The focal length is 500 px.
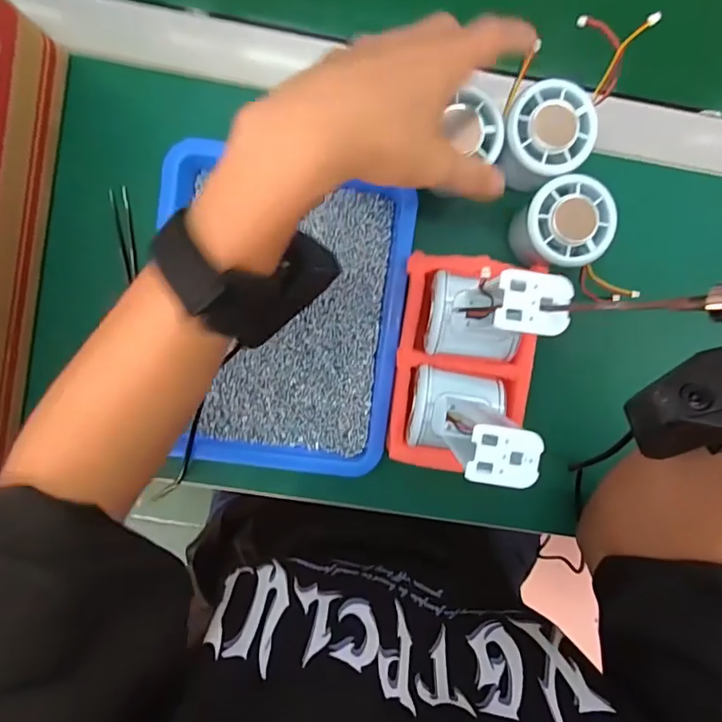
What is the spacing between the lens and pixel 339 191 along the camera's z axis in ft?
1.18

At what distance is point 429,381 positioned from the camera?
31.7 centimetres

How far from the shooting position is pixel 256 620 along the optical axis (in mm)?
290

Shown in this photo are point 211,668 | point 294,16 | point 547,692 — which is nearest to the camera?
point 211,668

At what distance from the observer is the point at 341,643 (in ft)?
0.93

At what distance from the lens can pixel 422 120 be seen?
0.22 meters

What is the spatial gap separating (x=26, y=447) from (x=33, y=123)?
22.8cm

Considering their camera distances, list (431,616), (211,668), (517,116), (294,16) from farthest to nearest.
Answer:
(294,16), (431,616), (517,116), (211,668)

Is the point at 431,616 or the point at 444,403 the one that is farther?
the point at 431,616

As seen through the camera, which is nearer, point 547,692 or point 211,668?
point 211,668

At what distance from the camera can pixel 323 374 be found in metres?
0.37

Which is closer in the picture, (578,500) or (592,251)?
(592,251)

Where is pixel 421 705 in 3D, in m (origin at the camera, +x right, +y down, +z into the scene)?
(0.034, 0.192, 0.270)

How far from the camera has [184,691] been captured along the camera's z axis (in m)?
0.22

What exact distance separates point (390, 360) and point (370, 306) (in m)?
0.04

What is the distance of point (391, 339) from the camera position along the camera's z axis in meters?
0.35

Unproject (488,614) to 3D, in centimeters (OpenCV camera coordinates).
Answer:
(9.2, 18.1, 34.4)

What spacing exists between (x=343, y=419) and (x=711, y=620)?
0.802ft

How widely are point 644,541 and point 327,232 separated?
0.962ft

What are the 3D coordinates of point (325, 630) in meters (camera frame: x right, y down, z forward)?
(-0.020, 0.158, 0.289)

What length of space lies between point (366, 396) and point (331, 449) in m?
0.05

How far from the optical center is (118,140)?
1.308ft

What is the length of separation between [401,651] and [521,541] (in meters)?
0.27
